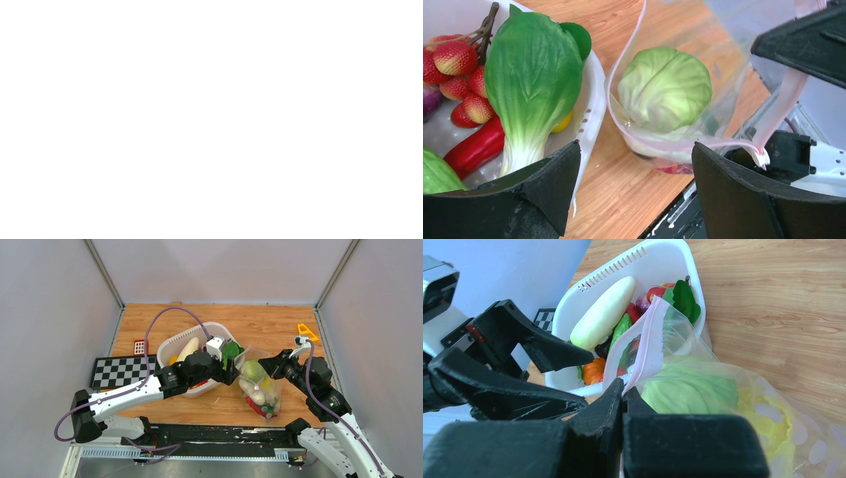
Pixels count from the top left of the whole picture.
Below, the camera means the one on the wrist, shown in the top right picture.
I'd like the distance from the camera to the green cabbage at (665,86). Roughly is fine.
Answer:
The depth is 8 in.
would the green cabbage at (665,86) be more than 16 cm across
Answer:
Nope
